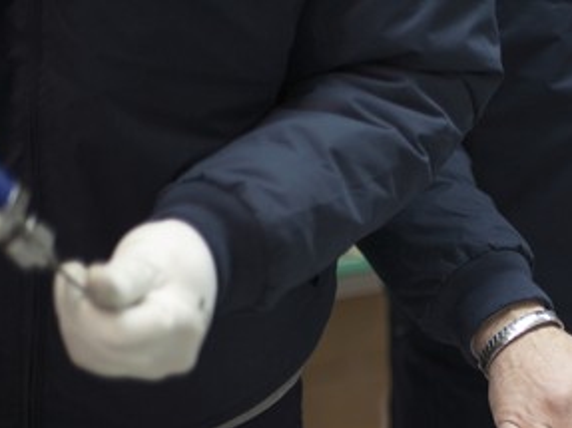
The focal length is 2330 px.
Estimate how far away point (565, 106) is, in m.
2.05
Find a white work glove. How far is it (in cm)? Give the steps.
Location: (140, 303)
Edges: (70, 357), (208, 249)
Apparent size = sqrt((208 - 70)**2 + (357 - 249)**2) = 175 px
Real size ~ 11.3 cm
Depth = focal length * real size / apparent size = 2330 * 11.3 / 175 = 150.5 cm
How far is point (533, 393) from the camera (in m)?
1.80
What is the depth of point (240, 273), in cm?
162.6
